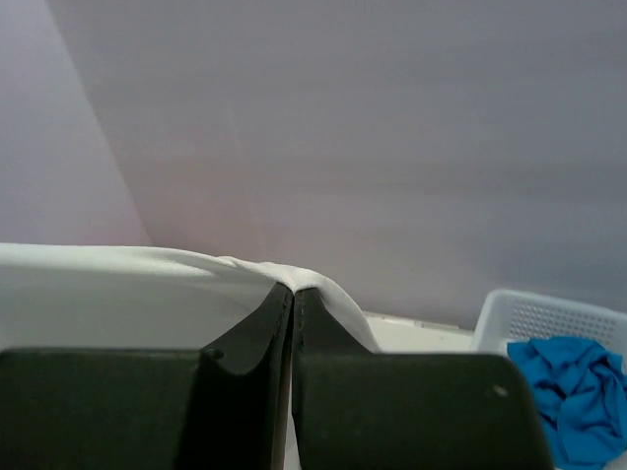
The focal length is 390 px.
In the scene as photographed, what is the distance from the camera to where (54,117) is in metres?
0.845

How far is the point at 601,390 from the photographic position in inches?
22.96

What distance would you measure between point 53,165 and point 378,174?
2.340 ft

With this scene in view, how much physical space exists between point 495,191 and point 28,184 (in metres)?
0.932

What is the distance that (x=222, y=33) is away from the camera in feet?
2.303

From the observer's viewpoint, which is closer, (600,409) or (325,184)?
(600,409)

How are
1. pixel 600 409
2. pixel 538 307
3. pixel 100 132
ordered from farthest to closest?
pixel 100 132 → pixel 538 307 → pixel 600 409

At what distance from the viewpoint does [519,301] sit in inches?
29.17

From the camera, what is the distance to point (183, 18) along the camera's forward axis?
715mm

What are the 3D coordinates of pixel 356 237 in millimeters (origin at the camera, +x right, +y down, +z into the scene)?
(93, 6, 837)

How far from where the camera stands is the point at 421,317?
88.9 cm

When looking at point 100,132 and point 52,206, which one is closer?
point 52,206

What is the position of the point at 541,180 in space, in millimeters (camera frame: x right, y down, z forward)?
(374, -89, 629)

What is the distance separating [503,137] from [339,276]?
464mm

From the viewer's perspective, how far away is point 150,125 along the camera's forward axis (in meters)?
0.890

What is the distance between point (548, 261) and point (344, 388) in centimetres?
79.3

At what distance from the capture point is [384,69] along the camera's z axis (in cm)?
63.0

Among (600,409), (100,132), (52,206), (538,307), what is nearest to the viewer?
(600,409)

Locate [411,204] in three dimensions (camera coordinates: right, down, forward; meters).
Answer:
(0.189, -0.059, 0.744)

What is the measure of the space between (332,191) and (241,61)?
0.302m

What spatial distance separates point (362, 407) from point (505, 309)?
0.823 metres

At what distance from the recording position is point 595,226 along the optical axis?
0.634 m

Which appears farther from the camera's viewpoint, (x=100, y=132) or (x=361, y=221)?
(x=100, y=132)
